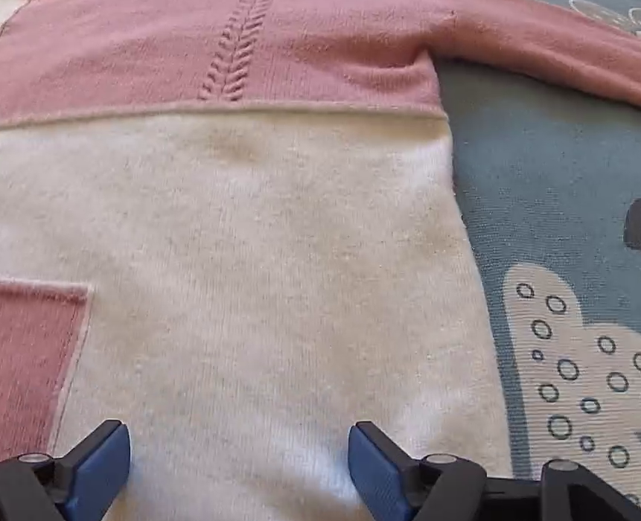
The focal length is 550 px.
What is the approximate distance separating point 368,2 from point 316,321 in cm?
22.9

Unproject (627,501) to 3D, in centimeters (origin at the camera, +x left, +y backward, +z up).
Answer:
(-5.2, -7.5, -3.8)

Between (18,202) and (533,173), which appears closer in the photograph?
(18,202)

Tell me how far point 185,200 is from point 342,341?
85 millimetres

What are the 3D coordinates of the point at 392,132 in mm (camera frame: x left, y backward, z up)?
(-33, -242, 57)

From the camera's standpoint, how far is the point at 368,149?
23.4 centimetres

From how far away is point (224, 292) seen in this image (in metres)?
0.188

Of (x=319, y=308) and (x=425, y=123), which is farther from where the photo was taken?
(x=425, y=123)

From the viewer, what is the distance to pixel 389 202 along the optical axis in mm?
216

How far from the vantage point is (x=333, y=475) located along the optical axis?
0.151 metres

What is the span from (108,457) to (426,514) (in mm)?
71

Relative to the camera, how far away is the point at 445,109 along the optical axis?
0.266m

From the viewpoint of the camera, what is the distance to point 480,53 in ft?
0.941

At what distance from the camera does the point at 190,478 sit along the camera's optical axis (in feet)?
0.485

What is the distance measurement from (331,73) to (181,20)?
109 millimetres

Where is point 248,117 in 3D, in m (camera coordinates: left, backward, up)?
(0.032, -0.245, 0.065)

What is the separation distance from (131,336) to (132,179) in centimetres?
7.6

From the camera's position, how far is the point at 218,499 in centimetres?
14.4

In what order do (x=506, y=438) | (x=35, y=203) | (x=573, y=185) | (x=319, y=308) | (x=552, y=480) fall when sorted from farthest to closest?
(x=573, y=185)
(x=35, y=203)
(x=319, y=308)
(x=506, y=438)
(x=552, y=480)

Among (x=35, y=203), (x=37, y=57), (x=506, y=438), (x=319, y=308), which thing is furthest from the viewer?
(x=37, y=57)

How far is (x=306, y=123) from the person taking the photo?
0.801 feet

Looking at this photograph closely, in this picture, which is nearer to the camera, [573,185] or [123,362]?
[123,362]

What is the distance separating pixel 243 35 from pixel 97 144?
11.1 cm
